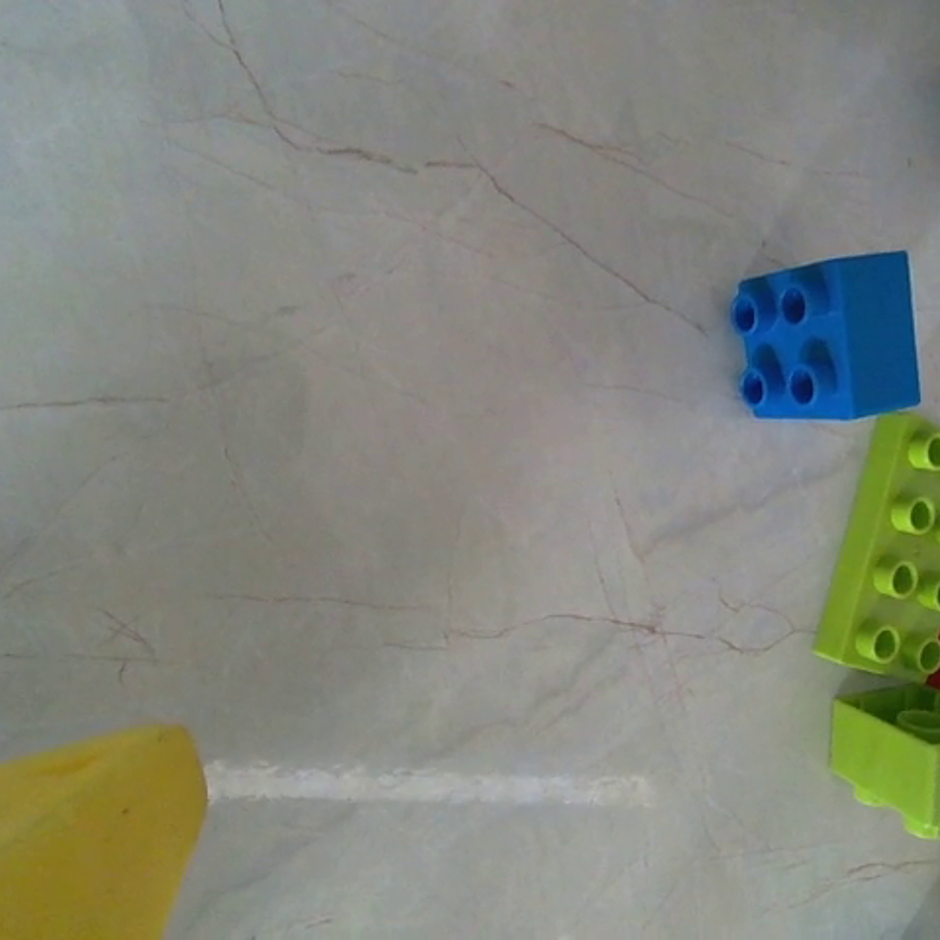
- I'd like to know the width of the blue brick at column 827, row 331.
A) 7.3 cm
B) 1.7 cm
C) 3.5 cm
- C)
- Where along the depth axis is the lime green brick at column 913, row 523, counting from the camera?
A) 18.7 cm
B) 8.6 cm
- A)
